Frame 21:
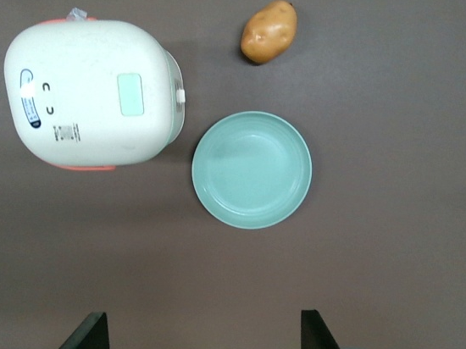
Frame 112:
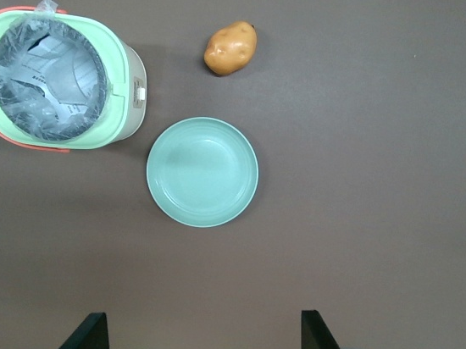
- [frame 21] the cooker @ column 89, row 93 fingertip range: 29.7 centimeters
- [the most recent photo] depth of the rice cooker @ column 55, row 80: 38.4 centimeters
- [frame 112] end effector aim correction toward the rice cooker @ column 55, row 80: Left: 19.7 centimeters, up: 15.9 centimeters
